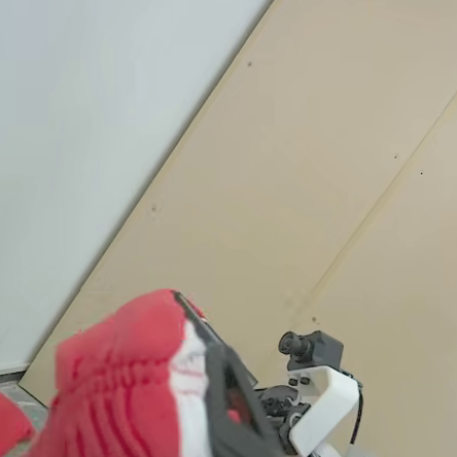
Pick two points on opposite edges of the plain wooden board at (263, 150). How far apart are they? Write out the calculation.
Actual size ≈ 53.2 cm
Endpoints: (203, 108), (361, 220)
Size in the image = sqrt((361 - 203)^2 + (220 - 108)^2) = 194 px
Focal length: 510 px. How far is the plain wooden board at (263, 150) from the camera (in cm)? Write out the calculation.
Distance from the camera = focal length * actual size / size in the image = 510 * 53.2 / 194 = 139.9 cm
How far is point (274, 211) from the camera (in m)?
1.386
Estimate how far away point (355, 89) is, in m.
1.320
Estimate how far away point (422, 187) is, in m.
1.274
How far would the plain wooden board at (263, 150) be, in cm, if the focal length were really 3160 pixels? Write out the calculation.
Distance from the camera = focal length * actual size / size in the image = 3160 * 53.2 / 194 = 866.6 cm
